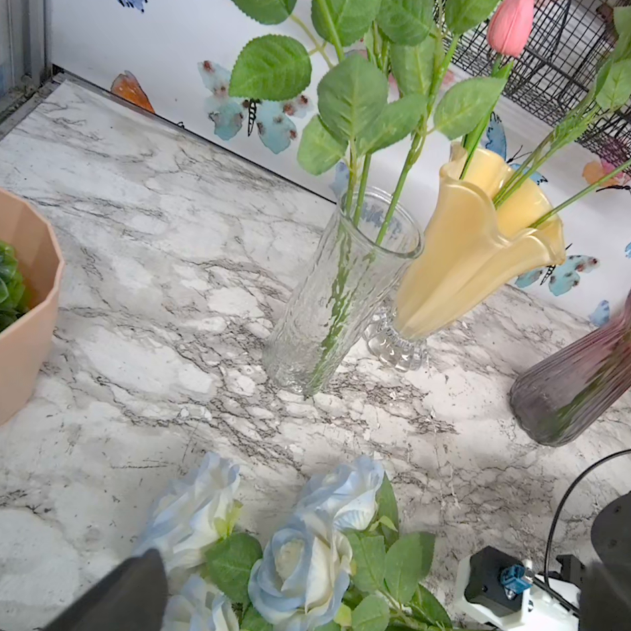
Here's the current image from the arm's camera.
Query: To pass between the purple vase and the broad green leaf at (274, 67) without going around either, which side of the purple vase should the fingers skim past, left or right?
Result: Left
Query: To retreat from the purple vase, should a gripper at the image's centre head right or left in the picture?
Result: Left
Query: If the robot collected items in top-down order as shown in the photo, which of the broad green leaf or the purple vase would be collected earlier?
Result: The broad green leaf
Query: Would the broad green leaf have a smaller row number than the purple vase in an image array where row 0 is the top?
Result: Yes
